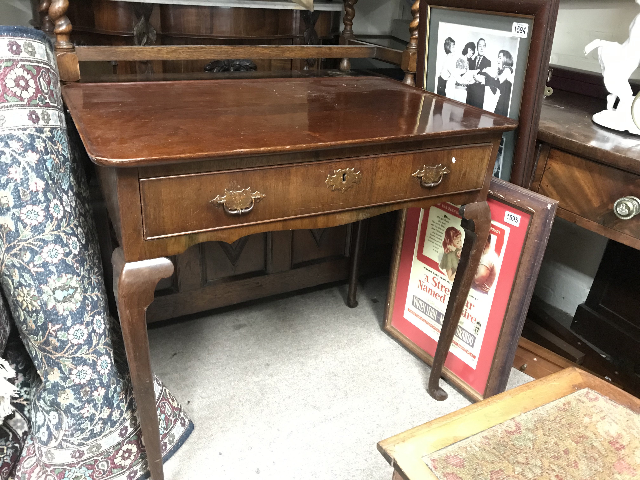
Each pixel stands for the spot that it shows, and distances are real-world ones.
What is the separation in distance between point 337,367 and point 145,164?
941 mm

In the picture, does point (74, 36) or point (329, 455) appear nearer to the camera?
point (329, 455)

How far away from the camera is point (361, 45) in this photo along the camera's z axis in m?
1.55

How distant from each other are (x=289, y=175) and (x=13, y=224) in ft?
1.56

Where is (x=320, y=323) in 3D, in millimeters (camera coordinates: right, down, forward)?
(0, 270, 1656)

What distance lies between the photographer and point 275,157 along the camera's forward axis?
2.68 feet

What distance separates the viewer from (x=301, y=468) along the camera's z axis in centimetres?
115

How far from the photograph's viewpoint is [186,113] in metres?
0.93

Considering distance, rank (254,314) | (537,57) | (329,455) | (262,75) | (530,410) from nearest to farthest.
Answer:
1. (530,410)
2. (537,57)
3. (329,455)
4. (262,75)
5. (254,314)

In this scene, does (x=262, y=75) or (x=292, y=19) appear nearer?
(x=262, y=75)

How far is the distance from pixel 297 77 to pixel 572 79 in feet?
2.66

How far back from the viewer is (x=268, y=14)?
177cm

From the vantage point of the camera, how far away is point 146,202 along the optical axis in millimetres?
756

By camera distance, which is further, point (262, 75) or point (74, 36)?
point (74, 36)

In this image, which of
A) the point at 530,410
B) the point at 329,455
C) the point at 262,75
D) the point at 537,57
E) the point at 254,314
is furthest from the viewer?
the point at 254,314

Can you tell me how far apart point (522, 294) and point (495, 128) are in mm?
410

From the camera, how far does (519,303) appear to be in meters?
1.19

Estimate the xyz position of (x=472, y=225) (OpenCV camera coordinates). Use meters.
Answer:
(0.34, -0.03, 1.13)

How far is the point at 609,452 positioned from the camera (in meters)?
0.71

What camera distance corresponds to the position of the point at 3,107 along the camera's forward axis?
0.85m

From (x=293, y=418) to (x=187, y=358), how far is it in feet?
1.25

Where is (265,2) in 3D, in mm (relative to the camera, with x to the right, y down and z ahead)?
(-181, -795, 1716)

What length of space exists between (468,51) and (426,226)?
1.55 feet
